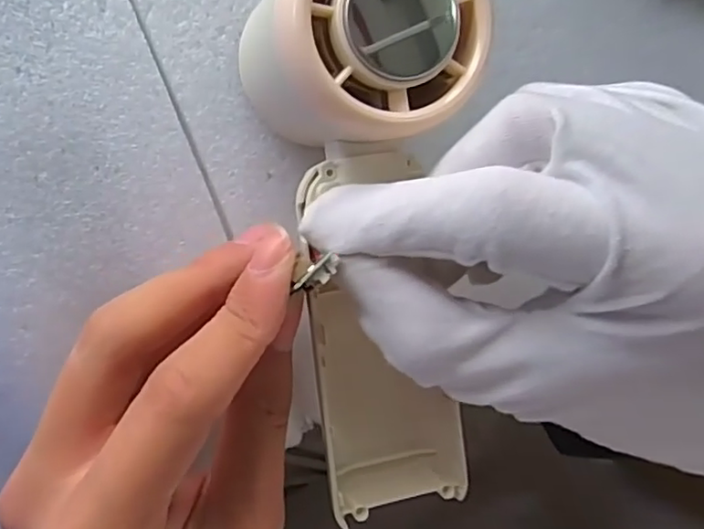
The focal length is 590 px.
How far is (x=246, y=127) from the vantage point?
0.614 ft

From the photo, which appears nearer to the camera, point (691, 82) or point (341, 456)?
point (341, 456)

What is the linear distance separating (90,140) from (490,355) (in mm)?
129

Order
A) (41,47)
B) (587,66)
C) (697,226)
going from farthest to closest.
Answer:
(587,66), (41,47), (697,226)

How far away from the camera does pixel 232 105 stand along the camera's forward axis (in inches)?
7.27

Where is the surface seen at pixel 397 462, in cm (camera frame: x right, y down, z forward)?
(1.1, 6.0, 20.0)

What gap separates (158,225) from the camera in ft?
0.601

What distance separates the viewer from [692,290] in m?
0.130

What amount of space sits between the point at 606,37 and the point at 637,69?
0.019 meters

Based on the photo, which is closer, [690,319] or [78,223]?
[690,319]

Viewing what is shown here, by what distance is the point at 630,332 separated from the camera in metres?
0.141

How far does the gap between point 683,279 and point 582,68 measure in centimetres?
12.5

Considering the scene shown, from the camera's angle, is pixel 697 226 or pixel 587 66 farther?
pixel 587 66

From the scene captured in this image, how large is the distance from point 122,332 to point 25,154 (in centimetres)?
7.1

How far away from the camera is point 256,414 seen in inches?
6.23

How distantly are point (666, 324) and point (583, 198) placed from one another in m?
0.029

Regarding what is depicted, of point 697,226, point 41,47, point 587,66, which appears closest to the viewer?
point 697,226

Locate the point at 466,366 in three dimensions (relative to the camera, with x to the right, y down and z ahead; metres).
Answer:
(0.025, 0.024, 0.155)

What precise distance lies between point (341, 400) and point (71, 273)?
0.305 feet

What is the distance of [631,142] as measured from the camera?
0.137 m

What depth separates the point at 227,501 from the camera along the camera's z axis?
0.160 m

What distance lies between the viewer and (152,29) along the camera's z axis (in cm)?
17.1

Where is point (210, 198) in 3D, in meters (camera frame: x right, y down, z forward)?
(-0.047, -0.022, 0.187)
